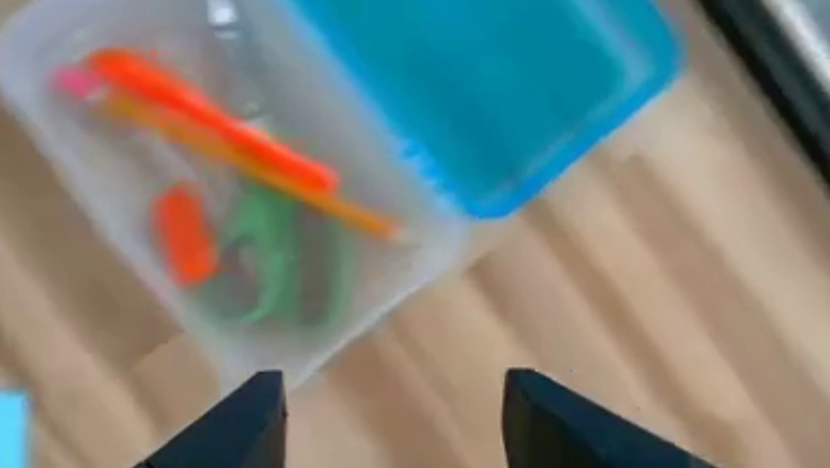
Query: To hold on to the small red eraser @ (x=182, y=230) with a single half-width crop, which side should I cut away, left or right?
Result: right
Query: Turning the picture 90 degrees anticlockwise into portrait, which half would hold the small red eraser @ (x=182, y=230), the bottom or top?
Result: bottom
